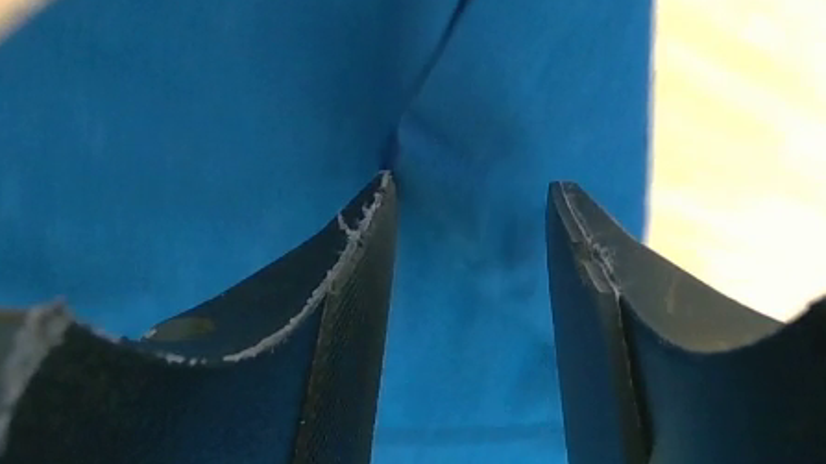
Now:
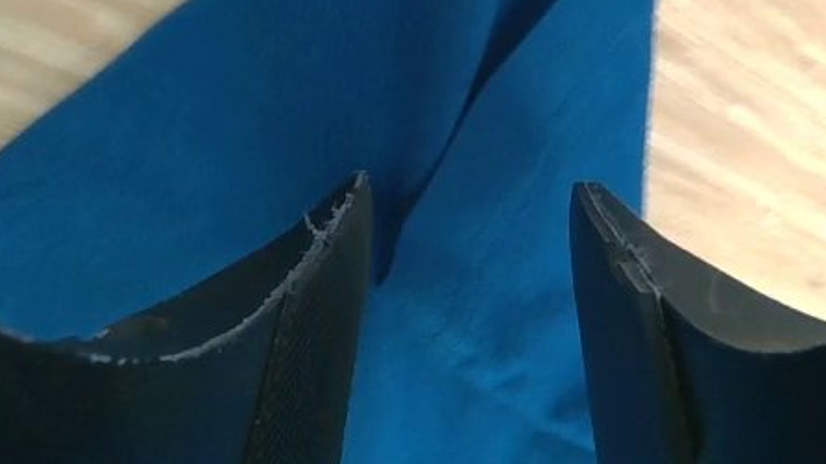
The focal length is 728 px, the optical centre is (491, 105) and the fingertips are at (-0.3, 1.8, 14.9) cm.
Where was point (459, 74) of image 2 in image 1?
out of view
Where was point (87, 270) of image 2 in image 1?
[87, 160]
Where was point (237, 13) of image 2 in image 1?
out of view
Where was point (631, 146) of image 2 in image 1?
[634, 65]
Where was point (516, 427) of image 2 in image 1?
[524, 340]
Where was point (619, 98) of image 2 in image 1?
[621, 7]
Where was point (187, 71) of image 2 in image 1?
out of view
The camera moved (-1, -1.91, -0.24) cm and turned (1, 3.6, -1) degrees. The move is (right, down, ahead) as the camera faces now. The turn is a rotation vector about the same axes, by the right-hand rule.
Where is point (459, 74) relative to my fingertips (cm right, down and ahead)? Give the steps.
In image 1: out of view, so can't triangulate
Depth ≈ 15.6 cm
Right of the camera = (x - centre x) × depth / focal length = (459 - 491) × 15.6 / 728 = -0.7 cm
Down from the camera = (y - centre y) × depth / focal length = (74 - 105) × 15.6 / 728 = -0.7 cm
Offset = (right, down, depth) - fingertips = (-0.7, -0.7, 15.6) - (-0.3, 1.8, 14.9) = (-0.4, -2.5, 0.7) cm
Would closing now pinch that exact spot? no
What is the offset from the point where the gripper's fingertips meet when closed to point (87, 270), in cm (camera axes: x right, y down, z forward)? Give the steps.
In image 1: (87, 160)
Lens distortion: small
Corrected for the turn = (87, 160) rotated by (-1, -3.6, 1) degrees = (23, 167)
Disparity in y = 167 - 270 = -103 px
Pixels from centre = 167 - 105 = 62 px
Depth = (focal length × move down - pixels from centre × move ahead) / disparity = (728 × (-1.91) - 62 × (-0.24)) / (-103) = (-1390.48 - (-14.88)) / (-103) = -1375.6 / (-103) = 13.4 cm
Right of the camera = (x - centre x) × depth / focal length = (87 - 491) × 13.4 / 728 = -7.4 cm
Down from the camera = (y - centre y) × depth / focal length = (270 - 105) × 13.4 / 728 = 3.0 cm
Offset = (right, down, depth) - fingertips = (-7.4, 3.0, 13.4) - (-0.3, 1.8, 14.9) = (-7.1, 1.2, -1.5) cm
Would closing now pinch that exact spot? no
